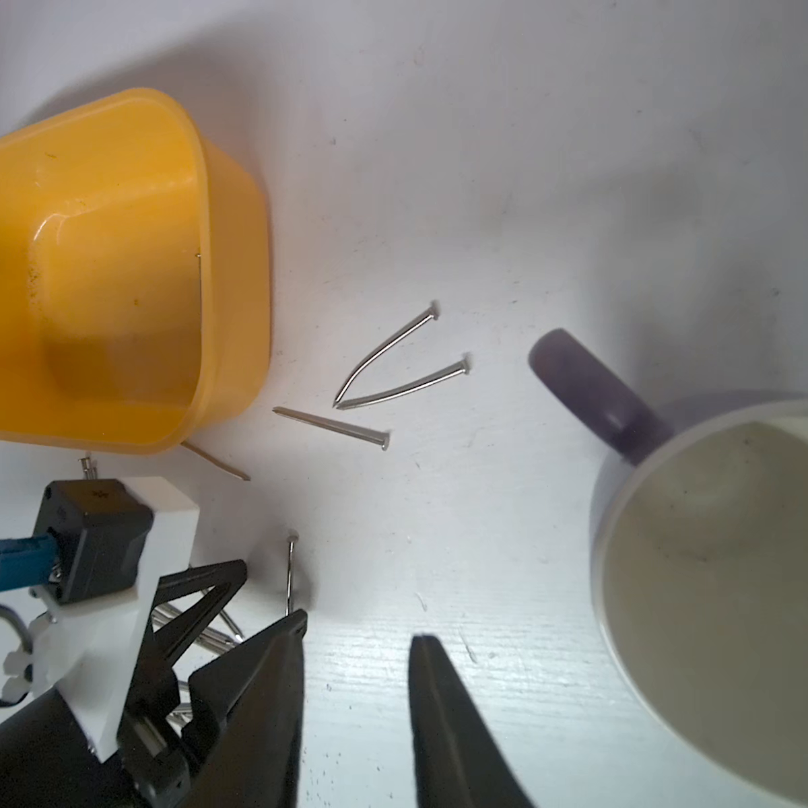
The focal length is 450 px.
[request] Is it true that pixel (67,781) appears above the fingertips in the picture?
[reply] No
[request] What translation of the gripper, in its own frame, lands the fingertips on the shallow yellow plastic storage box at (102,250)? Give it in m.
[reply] 0.179 m left / 0.033 m up / 0.266 m forward
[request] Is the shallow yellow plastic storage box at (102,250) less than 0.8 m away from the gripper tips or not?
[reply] Yes
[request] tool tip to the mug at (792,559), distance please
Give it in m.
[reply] About 0.167 m
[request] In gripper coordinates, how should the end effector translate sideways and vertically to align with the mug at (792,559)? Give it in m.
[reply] 0.154 m right / 0.030 m down
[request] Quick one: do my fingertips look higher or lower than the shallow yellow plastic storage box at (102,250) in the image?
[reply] Lower
